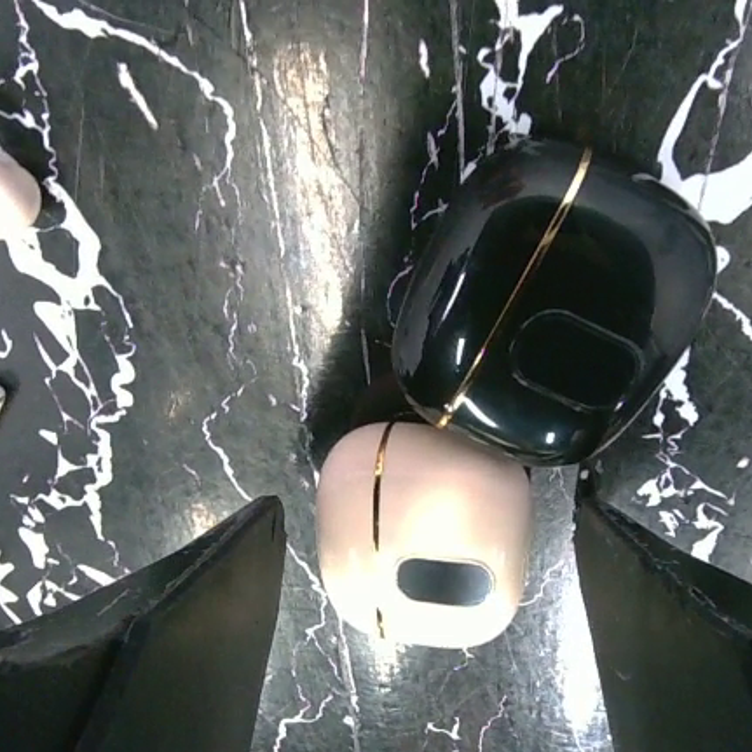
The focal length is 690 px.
**Question:** Find the depth of the cream-white charging case at (426, 557). Answer in centimetres.
**Answer:** Around 12.5cm

**Question:** Find the depth of the black case at (559, 321). Answer in centimetres.
**Answer:** Around 10.4cm

**Question:** Could you work out how far sideways the hand has to go to line up with the black case at (559, 321) (centimetres)?
**Answer:** Right by 2.1cm

